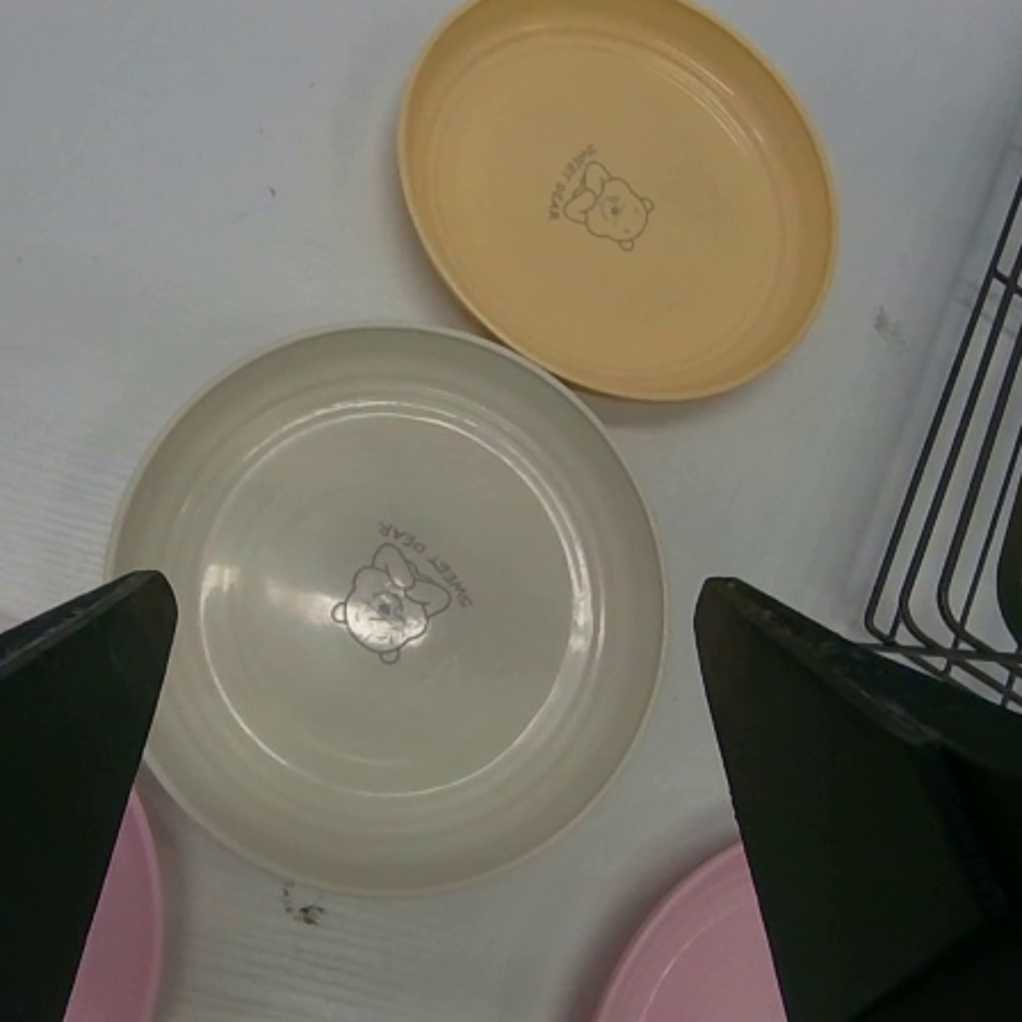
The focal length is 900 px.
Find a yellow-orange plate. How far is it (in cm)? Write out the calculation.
Position in the image: (617, 183)
Opposite edges: (452, 21), (783, 352)
Size in pixels = sqrt((783 - 452)**2 + (352 - 21)**2) = 468 px
Real size ~ 19.7 cm
Depth = focal length * real size / size in pixels = 900 * 19.7 / 468 = 37.9 cm
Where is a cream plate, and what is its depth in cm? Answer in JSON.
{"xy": [386, 601], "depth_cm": 32.6}
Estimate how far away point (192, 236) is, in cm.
34.2
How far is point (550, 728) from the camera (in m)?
0.329
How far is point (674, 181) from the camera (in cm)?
40.3
